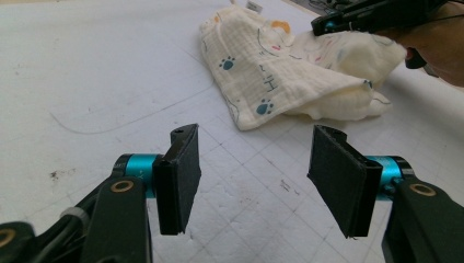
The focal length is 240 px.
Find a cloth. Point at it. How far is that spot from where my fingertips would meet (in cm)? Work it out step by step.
Where the fingertips would meet: pixel (252, 147), depth ≈ 11.4 cm
Cloth: pixel (268, 64), depth ≈ 21.9 cm
Ahead = object depth - fingertip depth = 21.9 - 11.4 = 10.5 cm
Right of the fingertips ≈ 2.4 cm
Down from the fingertips ≈ -7.0 cm
Distance = sqrt(ahead^2 + right^2 + down^2) = sqrt(10.5^2 + 2.4^2 + (-7.0)^2) = 12.8 cm
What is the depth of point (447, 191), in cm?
20.4
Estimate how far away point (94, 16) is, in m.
0.284
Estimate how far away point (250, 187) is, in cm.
16.4
